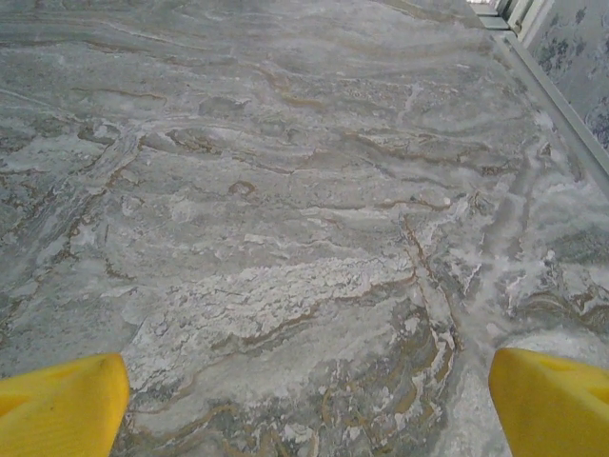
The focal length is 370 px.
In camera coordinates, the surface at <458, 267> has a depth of 199 mm.
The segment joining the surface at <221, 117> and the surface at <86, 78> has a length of 109 mm.
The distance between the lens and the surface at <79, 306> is 173 mm.
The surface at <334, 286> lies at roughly 188 mm from the camera.
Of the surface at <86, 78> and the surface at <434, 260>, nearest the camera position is the surface at <434, 260>.
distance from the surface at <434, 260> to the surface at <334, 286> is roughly 58 mm
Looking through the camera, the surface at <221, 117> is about 255 mm away.
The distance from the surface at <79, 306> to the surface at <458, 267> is 191 mm.
